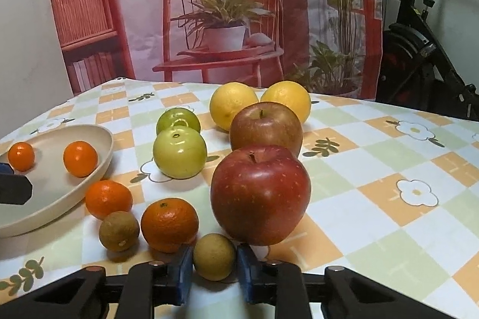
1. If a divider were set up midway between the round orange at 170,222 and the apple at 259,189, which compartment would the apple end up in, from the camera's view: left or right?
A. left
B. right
B
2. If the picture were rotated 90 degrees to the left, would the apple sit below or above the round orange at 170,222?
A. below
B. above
B
